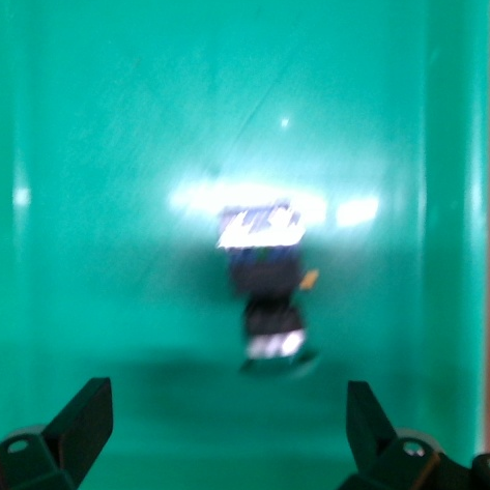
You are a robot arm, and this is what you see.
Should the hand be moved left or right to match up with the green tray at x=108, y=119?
Left for the green tray at x=108, y=119.
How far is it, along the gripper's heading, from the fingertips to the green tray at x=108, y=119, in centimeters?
Around 5.8cm to go.
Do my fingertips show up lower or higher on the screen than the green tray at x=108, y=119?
The fingertips are lower in the picture.
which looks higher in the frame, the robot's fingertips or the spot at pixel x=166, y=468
In the frame, the robot's fingertips appear higher than the spot at pixel x=166, y=468.
